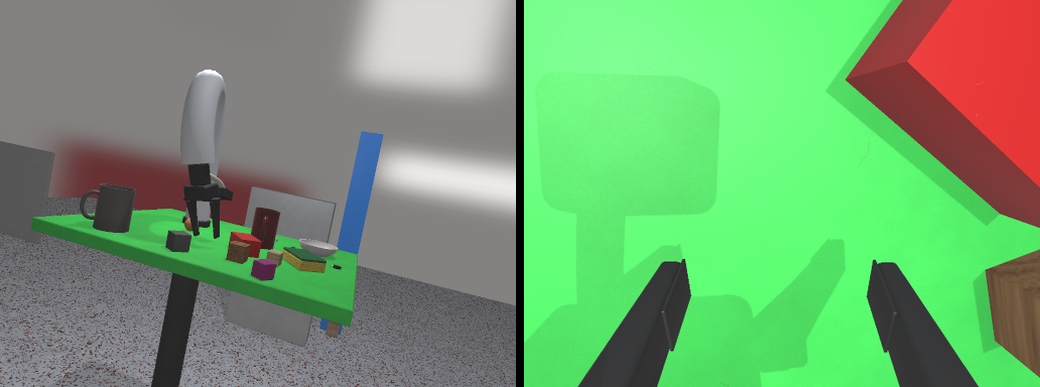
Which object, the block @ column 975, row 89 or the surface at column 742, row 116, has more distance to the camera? the surface at column 742, row 116
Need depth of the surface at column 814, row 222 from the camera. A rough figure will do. 12 centimeters
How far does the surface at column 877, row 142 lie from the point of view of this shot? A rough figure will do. 12 centimeters
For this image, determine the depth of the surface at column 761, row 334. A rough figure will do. 13 centimeters
